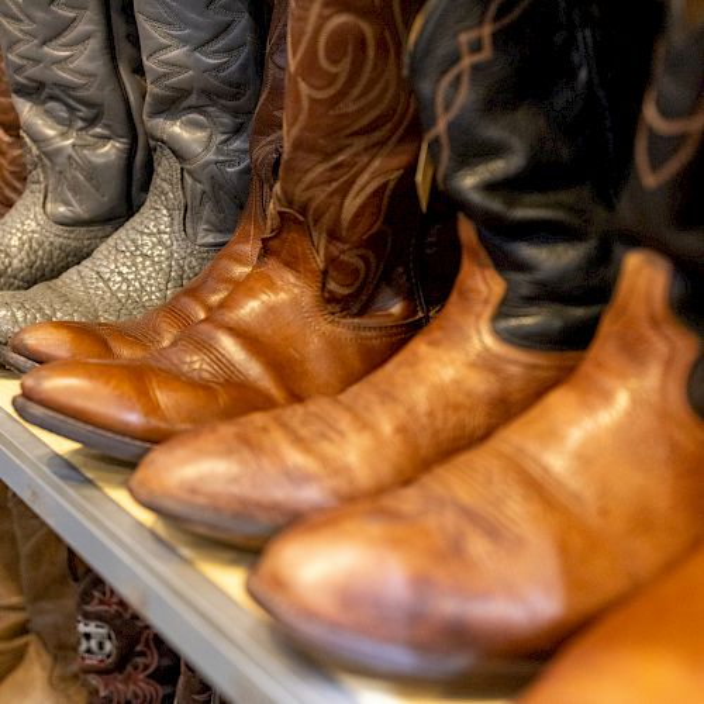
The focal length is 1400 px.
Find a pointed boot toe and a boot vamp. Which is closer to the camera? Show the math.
Pointed boot toe: pixel (389, 594), depth ≈ 46.6 cm
Boot vamp: pixel (151, 321), depth ≈ 80.9 cm
Depths: 46.6 < 80.9
Closer to the camera: pointed boot toe
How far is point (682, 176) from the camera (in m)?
0.500
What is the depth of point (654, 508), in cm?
50.1
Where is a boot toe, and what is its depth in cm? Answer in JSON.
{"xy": [234, 479], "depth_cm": 53.4}
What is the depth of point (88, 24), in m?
0.970
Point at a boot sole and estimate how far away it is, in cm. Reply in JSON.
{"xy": [390, 654], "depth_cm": 46.6}
